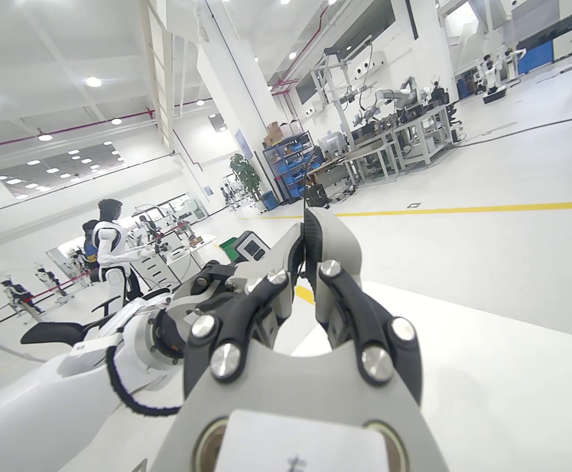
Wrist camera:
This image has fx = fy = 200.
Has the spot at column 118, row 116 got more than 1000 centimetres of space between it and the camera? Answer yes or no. no
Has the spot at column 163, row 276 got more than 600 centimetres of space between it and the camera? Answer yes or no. no
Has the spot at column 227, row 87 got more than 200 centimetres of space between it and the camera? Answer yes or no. yes
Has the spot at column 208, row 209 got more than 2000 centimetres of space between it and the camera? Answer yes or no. no
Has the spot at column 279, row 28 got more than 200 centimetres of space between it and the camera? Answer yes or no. yes
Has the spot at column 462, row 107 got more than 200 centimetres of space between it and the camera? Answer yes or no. yes
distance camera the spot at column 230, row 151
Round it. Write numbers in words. seven hundred eleven centimetres
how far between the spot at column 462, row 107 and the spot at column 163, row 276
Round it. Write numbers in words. seven hundred eighty-one centimetres
